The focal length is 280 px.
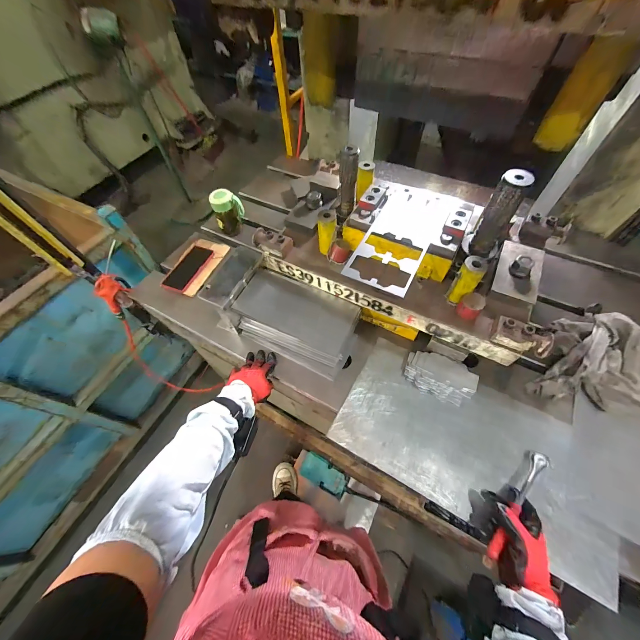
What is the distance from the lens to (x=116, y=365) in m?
1.13

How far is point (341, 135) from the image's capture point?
97.5 cm

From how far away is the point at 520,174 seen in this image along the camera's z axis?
1.486 ft

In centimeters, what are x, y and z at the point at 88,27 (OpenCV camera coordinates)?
(-126.0, -159.5, 152.8)

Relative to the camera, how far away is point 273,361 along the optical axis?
0.66m

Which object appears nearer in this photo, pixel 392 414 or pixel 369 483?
pixel 392 414

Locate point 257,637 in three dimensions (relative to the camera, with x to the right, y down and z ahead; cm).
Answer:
(-4.5, 22.4, 19.8)

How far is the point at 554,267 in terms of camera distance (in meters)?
0.80

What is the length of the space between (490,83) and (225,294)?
55.4cm

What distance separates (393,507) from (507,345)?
1085 mm

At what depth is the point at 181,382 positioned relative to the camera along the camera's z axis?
5.336 ft

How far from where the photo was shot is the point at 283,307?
67.3cm

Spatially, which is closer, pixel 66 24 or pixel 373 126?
pixel 373 126

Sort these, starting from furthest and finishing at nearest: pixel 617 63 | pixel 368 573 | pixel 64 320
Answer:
pixel 64 320
pixel 368 573
pixel 617 63

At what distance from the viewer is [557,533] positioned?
47.5cm

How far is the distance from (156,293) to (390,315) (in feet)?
2.13

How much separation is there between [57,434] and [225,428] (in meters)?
1.08

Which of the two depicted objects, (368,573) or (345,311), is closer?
(368,573)

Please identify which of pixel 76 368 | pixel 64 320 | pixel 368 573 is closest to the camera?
pixel 368 573

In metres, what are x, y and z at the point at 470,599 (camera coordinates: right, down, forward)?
(0.214, 0.396, 0.397)

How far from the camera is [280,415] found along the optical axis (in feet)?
4.37

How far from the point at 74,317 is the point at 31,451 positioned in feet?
1.69

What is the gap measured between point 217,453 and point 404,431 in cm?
36.7
